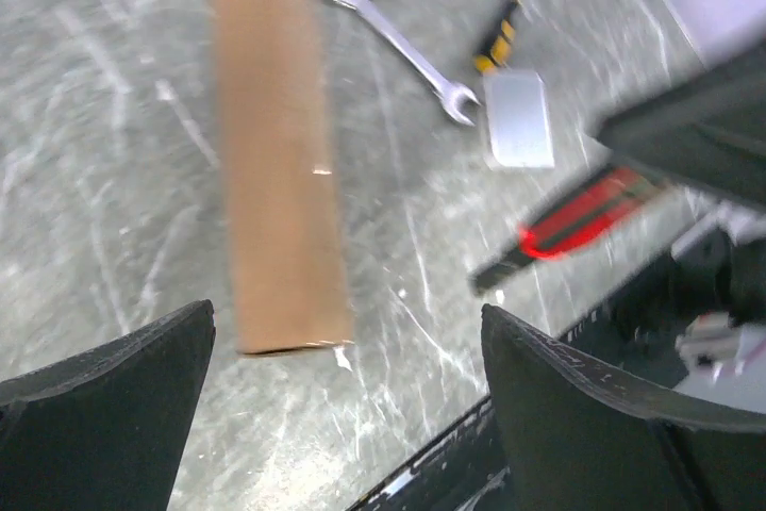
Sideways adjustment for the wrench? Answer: 0.10 m right.
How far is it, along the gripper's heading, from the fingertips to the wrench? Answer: Something like 0.37 m.
